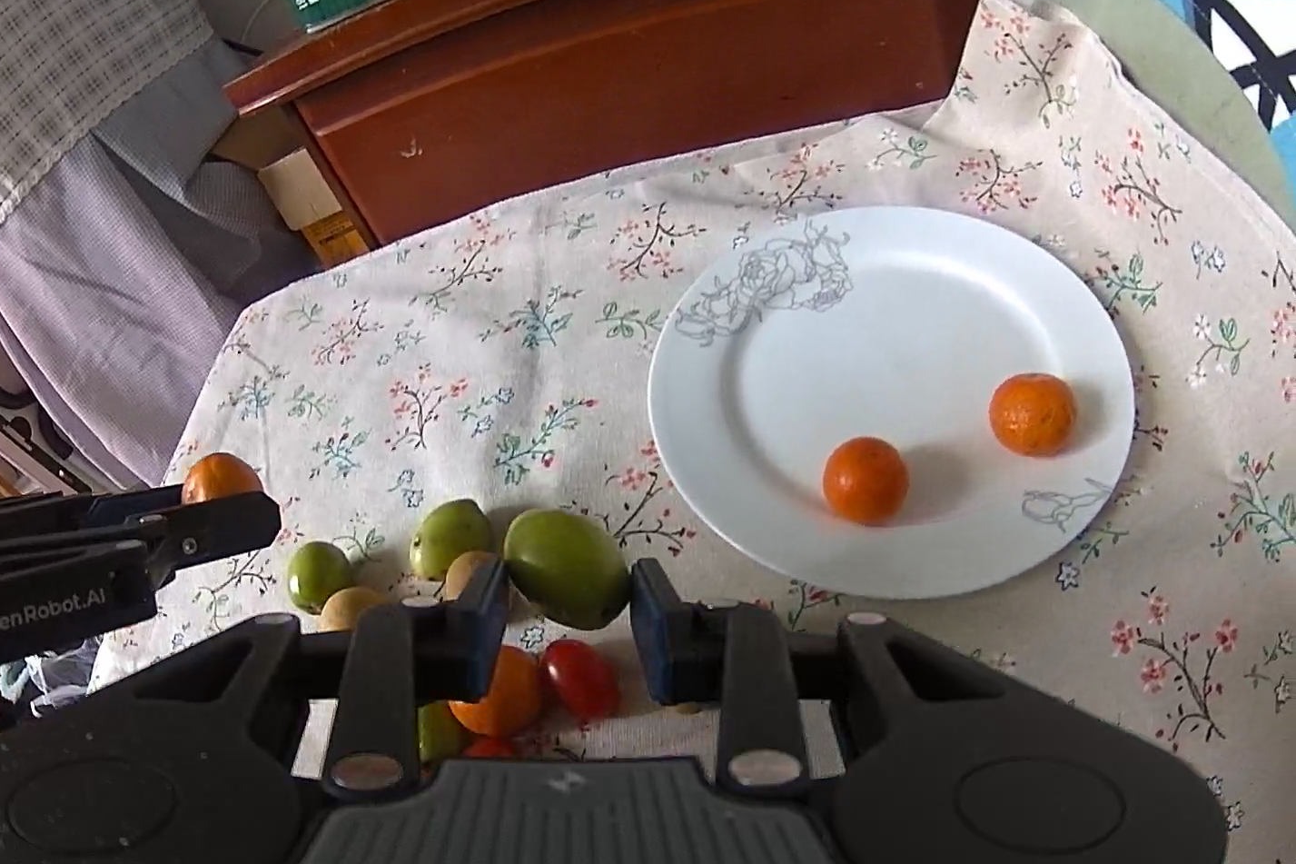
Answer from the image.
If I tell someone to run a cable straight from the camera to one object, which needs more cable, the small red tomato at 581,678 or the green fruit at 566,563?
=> the small red tomato
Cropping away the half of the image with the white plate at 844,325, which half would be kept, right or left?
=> left
